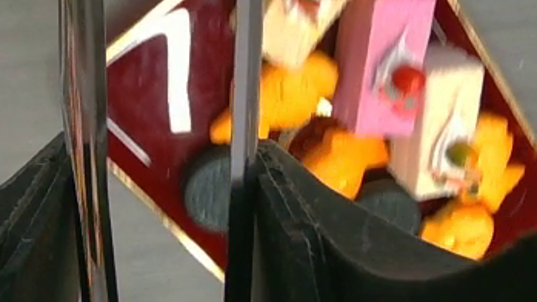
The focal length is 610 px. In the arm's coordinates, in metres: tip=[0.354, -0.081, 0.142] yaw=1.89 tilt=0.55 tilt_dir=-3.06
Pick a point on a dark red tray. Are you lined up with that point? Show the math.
Dark red tray: pixel (174, 57)
Where the gripper would land: (132, 29)
Gap right in the image ≈ 0.020 m
Gap up in the image ≈ -0.018 m
Image right, in the arm's axes = (cos(yaw), sin(yaw)) = (cos(1.89), sin(1.89)) = (-0.314, 0.949)
Image up, in the arm's axes = (-sin(yaw), cos(yaw)) = (-0.949, -0.314)
Move = gap right × image right + gap up × image up = 0.020 × (-0.314, 0.949) + (-0.018) × (-0.949, -0.314) = (0.011, 0.025) m
Goal = tip + move = (0.354, -0.081) + (0.011, 0.025) = (0.365, -0.056) m
Distance to move = √(0.011² + 0.025²) = 0.027 m
Lined up (within 0.02 m)? 0.027 ≥ 0.02, so no
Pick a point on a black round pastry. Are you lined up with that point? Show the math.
Black round pastry: pixel (383, 199)
Where the gripper would land: (132, 29)
Gap right in the image ≈ 0.124 m
Gap up in the image ≈ -0.094 m
Image right, in the arm's axes = (cos(yaw), sin(yaw)) = (cos(1.89), sin(1.89)) = (-0.314, 0.949)
Image up, in the arm's axes = (-sin(yaw), cos(yaw)) = (-0.949, -0.314)
Move = gap right × image right + gap up × image up = 0.124 × (-0.314, 0.949) + (-0.094) × (-0.949, -0.314) = (0.050, 0.147) m
Goal = tip + move = (0.354, -0.081) + (0.050, 0.147) = (0.404, 0.066) m
Distance to move = √(0.050² + 0.147²) = 0.155 m
Lined up (within 0.02 m)? 0.155 ≥ 0.02, so no
